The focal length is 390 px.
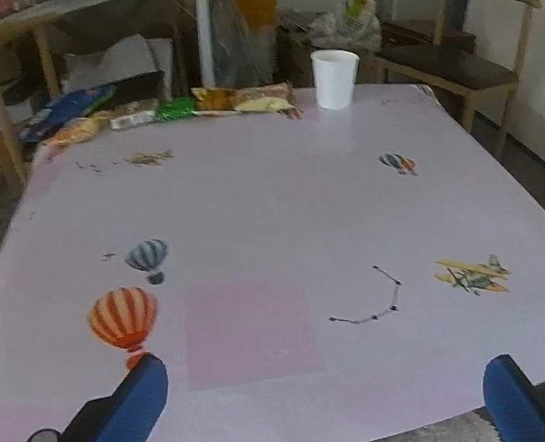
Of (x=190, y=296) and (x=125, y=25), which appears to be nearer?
(x=190, y=296)

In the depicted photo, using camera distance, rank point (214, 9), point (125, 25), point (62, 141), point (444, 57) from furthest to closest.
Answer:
point (125, 25), point (214, 9), point (444, 57), point (62, 141)

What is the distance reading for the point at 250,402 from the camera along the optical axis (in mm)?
228

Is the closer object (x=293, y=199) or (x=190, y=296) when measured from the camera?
(x=190, y=296)

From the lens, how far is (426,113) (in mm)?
586

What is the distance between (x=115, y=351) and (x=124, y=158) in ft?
1.046

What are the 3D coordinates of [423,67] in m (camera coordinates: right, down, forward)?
(0.439, -0.471, 1.052)

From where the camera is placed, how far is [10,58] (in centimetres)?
152.8

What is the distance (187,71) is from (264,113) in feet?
4.573

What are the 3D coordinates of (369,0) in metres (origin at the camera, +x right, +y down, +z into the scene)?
(0.466, -1.164, 1.772)

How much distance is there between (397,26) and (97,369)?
1.630 metres

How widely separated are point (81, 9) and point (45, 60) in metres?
1.113

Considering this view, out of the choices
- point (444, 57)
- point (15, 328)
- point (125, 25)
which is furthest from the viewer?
point (125, 25)

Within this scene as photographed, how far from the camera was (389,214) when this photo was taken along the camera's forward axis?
1.215 ft

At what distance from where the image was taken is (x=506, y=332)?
0.813 feet

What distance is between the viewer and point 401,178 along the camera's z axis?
16.66 inches

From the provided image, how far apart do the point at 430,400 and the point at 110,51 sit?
1.756 metres

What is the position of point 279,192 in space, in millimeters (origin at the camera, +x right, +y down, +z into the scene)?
(7, -31, 414)

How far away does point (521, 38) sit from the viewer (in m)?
0.993

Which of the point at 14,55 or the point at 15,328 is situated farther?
the point at 14,55

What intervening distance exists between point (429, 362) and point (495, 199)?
23.7 centimetres

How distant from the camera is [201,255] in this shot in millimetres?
343

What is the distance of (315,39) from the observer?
5.705 ft
